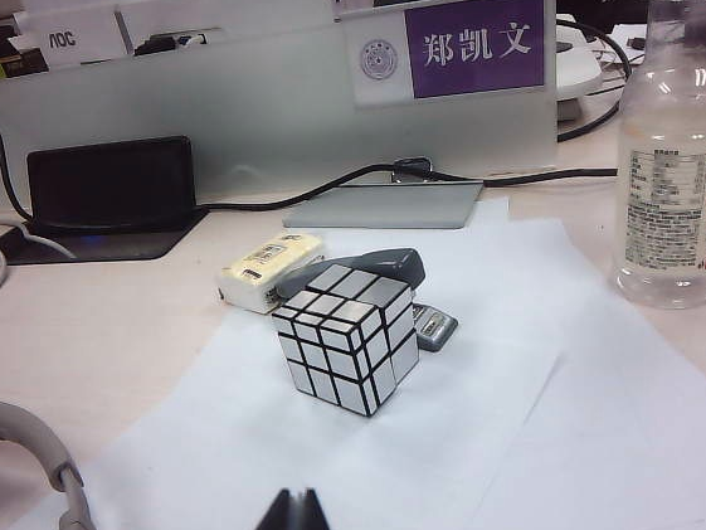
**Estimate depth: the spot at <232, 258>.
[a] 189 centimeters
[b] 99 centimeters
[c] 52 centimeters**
[c]

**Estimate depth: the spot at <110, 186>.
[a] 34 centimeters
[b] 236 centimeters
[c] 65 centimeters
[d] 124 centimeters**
[c]

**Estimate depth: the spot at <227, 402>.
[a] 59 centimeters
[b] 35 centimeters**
[b]

